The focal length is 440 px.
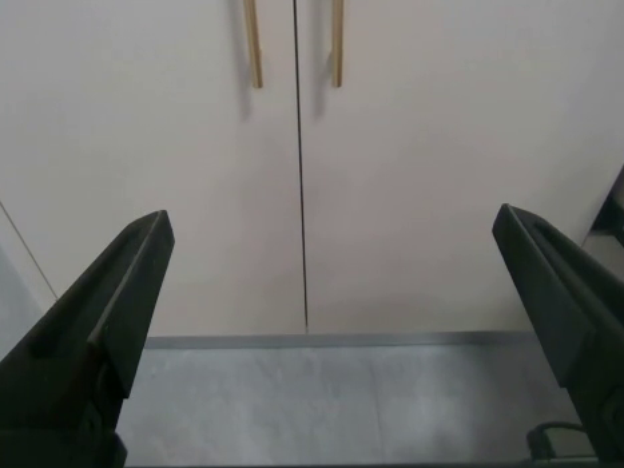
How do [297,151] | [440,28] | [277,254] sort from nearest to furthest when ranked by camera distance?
[440,28]
[297,151]
[277,254]

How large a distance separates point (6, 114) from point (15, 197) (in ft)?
0.389

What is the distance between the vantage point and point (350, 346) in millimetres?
895

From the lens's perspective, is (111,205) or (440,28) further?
(111,205)

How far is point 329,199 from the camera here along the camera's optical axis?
559mm

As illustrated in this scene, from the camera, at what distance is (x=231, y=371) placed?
848 mm

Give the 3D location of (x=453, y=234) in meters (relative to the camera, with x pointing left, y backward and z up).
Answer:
(-0.199, -0.611, -0.001)

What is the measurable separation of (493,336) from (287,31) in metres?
0.731

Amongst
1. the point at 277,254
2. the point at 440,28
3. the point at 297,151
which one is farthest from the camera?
the point at 277,254

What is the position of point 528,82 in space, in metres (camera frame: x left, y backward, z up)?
(-0.231, -0.464, 0.161)

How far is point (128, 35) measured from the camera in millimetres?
414

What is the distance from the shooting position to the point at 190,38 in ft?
1.372

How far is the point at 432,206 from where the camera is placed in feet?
1.881

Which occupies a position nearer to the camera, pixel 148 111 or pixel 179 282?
pixel 148 111

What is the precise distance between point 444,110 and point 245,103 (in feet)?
0.716

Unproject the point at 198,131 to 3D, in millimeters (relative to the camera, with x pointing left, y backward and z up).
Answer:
(127, -485, 115)

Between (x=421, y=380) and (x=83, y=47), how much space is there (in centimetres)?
75.6

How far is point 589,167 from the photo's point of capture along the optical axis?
0.544 m

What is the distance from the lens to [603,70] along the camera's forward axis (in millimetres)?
460

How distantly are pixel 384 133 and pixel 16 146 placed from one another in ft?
1.379

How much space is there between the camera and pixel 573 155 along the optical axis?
53.0 cm

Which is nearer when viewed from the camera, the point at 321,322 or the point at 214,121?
the point at 214,121

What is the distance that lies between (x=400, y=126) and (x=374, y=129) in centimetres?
2.9
